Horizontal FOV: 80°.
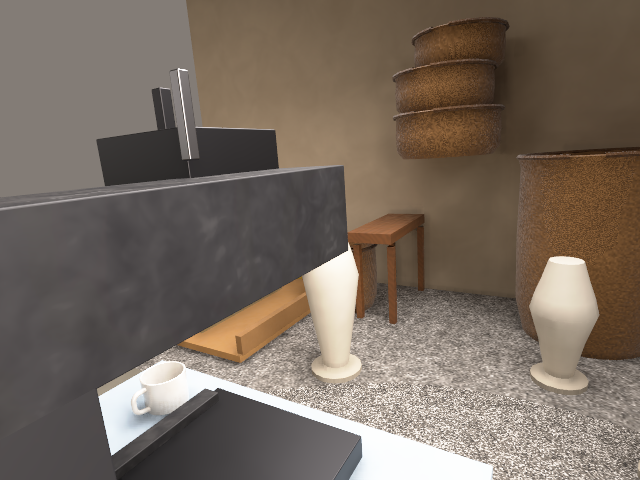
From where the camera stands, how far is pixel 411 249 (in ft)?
12.120

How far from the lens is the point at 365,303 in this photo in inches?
127.52

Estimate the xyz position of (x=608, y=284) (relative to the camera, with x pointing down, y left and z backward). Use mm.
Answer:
(253, -1637, -2171)

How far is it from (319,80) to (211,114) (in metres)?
1.527

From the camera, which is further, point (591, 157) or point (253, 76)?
point (253, 76)

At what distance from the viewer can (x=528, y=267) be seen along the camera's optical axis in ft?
8.218

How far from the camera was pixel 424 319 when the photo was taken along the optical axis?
9.962 ft

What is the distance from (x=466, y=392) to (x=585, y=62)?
2.448 meters

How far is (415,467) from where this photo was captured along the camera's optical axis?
0.672 meters

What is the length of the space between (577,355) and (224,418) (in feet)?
6.589

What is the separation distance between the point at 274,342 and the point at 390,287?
3.177ft

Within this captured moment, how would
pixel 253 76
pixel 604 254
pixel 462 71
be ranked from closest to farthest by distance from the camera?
pixel 604 254 → pixel 462 71 → pixel 253 76

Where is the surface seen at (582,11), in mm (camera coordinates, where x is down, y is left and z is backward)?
(-1597, -1835, -2674)

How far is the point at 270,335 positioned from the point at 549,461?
1.796m

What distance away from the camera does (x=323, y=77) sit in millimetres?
3761

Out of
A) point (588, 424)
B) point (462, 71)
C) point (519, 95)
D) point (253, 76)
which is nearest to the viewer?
point (588, 424)

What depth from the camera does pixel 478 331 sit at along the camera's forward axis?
2.779 metres

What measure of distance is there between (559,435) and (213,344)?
6.881 ft

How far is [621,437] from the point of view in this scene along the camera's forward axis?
1.714 m

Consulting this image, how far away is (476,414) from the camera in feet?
6.321

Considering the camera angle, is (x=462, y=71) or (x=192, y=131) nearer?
(x=192, y=131)

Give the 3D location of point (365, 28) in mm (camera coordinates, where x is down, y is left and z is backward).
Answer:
(-1908, -410, -3451)

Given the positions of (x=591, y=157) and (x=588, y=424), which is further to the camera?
(x=591, y=157)
